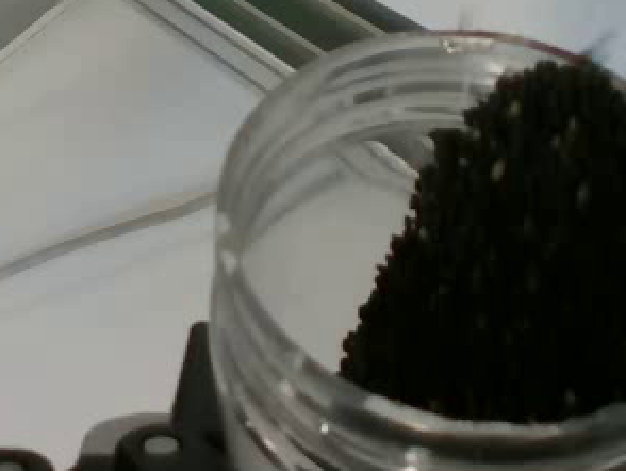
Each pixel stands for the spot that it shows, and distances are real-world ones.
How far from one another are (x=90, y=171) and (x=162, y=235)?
3.16 inches

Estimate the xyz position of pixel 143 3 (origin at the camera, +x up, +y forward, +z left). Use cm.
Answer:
(15.6, 84.9, 11.3)

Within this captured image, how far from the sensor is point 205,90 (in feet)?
2.72

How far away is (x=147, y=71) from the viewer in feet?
2.81

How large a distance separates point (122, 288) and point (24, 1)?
292 mm

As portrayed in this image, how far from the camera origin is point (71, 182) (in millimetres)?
817

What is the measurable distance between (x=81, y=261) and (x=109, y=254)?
18 mm

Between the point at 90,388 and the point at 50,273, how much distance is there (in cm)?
9.1

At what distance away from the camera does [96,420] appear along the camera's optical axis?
70.9 centimetres

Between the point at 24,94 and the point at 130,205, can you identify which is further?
the point at 24,94

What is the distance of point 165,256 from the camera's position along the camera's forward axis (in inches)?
30.02

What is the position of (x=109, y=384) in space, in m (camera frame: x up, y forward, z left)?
(-0.084, 0.721, 0.114)

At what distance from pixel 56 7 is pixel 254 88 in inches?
8.54

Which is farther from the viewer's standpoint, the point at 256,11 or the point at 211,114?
the point at 211,114

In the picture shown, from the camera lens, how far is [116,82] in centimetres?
85.9

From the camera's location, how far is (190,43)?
83.0 centimetres

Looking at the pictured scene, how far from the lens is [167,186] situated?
2.600ft

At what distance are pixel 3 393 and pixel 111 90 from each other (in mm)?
228

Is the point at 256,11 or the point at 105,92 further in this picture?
the point at 105,92

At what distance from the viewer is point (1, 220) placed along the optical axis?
2.668 feet

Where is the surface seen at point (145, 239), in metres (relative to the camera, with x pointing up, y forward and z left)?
(-0.003, 0.774, 0.101)
